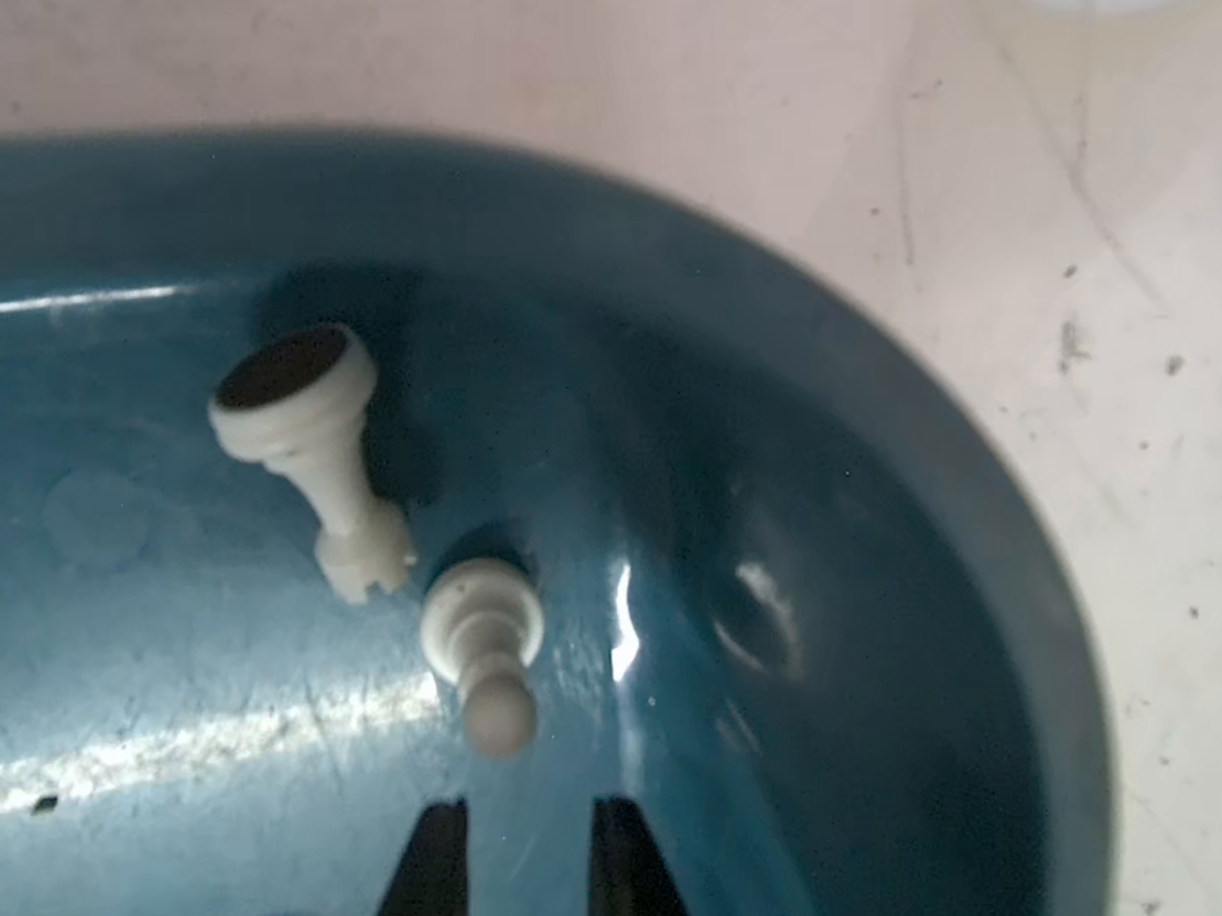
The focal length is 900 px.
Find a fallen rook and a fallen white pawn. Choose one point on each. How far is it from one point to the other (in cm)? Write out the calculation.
Fallen rook: pixel (307, 445), depth: about 9.5 cm
Fallen white pawn: pixel (483, 656), depth: about 10.7 cm
Offset across the image: about 3.0 cm
Depth offset = 10.7 - 9.5 = 1.2 cm
Straight-line distance = sqrt(offset across the image^2 + depth offset^2) = sqrt(3.0^2 + 1.2^2) = 3.2 cm
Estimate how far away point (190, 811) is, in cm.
12.0
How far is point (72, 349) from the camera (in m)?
0.102
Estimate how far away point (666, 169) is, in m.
0.111
